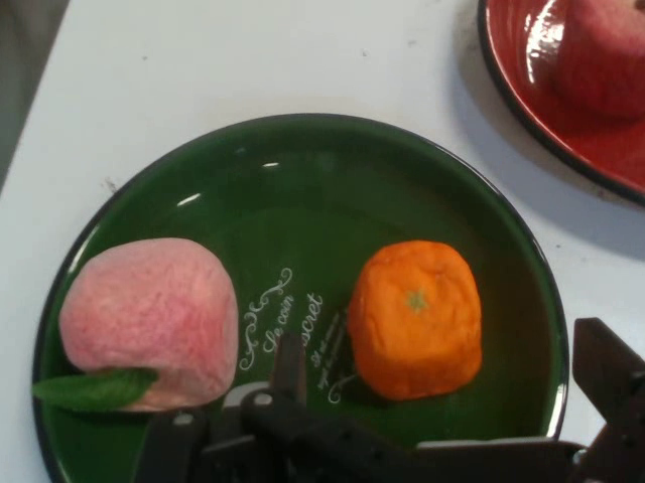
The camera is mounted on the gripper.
Q1. In the actual world, the peach @ (151,320) is how far from point (323,361) in m?
A1. Approximately 0.084 meters.

Q2. The green plate @ (302,171) vs the orange @ (415,318): is the first one farther from the camera? Answer yes or no.
A2. yes

Q3. Find the distance between the orange @ (415,318) and the green plate @ (302,171). Use m.
A3. They're about 0.109 meters apart.

Q4. Depth estimate for point (296,263), please. Use m.
A4. That's 0.300 meters.

Q5. Now determine: point (491,453) or the peach @ (151,320), which is farther from the camera?
A5. It's the peach @ (151,320).

